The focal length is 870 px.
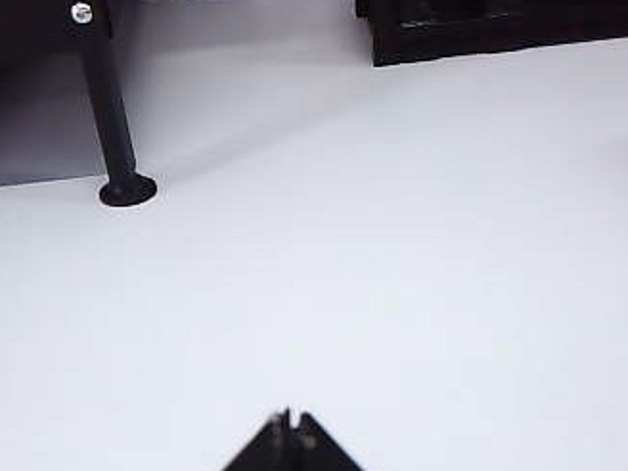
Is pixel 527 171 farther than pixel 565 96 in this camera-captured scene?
No

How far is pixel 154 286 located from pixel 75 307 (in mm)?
33

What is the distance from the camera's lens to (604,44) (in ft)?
1.812

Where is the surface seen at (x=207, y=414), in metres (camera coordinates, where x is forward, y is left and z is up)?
(0.291, 0.036, -0.061)

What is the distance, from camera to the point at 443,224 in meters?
0.385

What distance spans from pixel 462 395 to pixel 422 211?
0.124 meters

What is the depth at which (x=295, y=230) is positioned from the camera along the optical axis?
390 millimetres

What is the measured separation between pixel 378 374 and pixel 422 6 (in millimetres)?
352

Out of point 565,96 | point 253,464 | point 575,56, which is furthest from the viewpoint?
point 575,56

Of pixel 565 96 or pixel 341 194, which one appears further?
pixel 565 96

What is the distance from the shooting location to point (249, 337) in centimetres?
32.6

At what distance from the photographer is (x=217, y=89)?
546mm

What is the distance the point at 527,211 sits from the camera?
389 millimetres

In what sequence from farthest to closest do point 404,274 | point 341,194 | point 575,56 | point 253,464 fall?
1. point 575,56
2. point 341,194
3. point 404,274
4. point 253,464

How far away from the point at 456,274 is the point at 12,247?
0.201m

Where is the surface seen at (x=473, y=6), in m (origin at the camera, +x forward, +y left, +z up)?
(0.573, -0.103, 0.148)

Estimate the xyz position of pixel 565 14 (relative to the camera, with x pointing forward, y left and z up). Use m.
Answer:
(0.556, -0.157, 0.138)

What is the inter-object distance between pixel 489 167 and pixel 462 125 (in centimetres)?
5.1

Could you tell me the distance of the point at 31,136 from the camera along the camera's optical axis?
50.3cm

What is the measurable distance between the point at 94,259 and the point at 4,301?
0.140 feet

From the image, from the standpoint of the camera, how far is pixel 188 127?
1.638ft

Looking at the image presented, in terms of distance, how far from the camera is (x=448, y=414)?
11.12 inches

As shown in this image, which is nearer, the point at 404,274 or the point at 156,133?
the point at 404,274
